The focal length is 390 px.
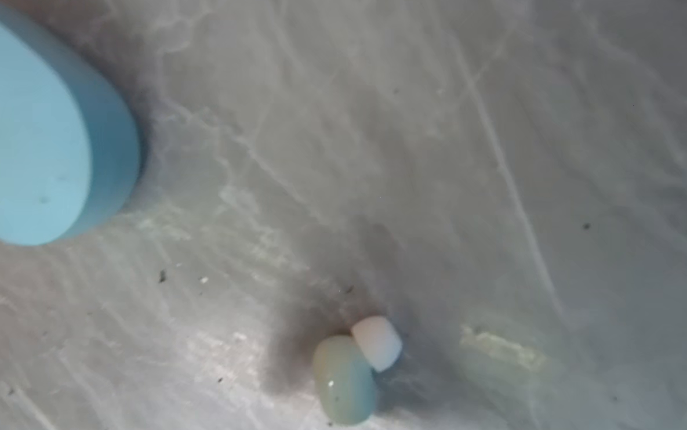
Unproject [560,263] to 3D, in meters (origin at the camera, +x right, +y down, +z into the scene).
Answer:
(0.049, 0.011, 0.096)

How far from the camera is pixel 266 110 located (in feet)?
0.31

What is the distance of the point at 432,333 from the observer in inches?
3.99

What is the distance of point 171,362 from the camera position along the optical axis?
10.8 centimetres

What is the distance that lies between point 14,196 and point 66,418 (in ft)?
0.27

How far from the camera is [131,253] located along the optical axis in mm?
103

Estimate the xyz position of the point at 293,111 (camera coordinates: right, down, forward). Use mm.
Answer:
(-13, -23, 94)

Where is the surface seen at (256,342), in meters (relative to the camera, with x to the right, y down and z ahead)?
(-0.025, 0.034, 0.105)

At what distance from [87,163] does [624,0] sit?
0.362 ft

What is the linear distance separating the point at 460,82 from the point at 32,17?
0.344 feet

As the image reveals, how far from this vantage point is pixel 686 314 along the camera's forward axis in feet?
0.32

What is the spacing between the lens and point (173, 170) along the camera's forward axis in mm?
99

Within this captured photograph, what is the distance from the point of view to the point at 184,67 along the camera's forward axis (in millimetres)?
94

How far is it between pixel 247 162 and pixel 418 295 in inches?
2.09

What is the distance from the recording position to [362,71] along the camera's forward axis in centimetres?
9.2

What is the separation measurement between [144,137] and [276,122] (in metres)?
0.04

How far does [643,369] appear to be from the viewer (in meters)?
0.10
